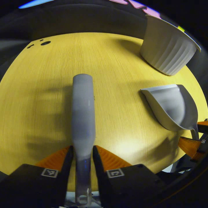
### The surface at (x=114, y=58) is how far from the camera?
26.8 centimetres

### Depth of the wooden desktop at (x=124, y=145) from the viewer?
16.2 centimetres

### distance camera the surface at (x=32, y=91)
17.4 centimetres

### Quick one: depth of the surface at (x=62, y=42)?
28.8 centimetres

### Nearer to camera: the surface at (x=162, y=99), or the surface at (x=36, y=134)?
The surface at (x=36, y=134)

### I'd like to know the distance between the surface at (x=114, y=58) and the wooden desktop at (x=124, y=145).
28.1 centimetres

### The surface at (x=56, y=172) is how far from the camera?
5.3 centimetres

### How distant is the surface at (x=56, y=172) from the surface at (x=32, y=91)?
21.1 centimetres

